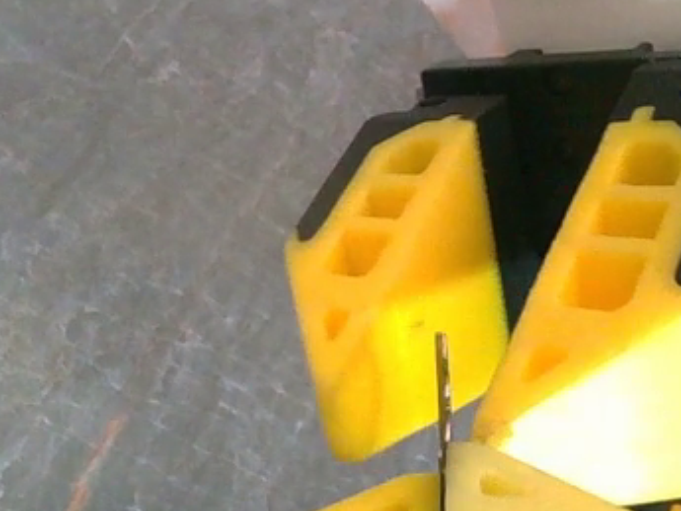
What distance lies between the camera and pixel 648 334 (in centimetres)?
9.5

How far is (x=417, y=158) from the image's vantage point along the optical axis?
0.481 ft

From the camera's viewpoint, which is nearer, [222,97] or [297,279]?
[297,279]

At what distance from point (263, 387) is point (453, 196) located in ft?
0.981

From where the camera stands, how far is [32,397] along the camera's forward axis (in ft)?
1.145

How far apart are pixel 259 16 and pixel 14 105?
222 millimetres

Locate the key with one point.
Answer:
[443,397]

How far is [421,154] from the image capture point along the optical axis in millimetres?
146

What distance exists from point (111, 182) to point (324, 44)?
0.830 feet

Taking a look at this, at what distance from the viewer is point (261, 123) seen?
523mm

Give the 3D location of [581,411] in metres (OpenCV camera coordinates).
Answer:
(0.030, 0.020, 0.097)

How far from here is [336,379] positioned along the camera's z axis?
4.54 inches

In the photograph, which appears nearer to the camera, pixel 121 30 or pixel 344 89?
pixel 121 30

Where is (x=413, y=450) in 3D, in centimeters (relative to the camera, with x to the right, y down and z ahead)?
(4.4, 11.4, 46.2)

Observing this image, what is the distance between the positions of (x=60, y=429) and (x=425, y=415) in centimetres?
25.8

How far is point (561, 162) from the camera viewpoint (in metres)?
0.159

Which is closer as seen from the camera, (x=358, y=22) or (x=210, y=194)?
(x=210, y=194)

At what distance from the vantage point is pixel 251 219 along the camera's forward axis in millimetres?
474
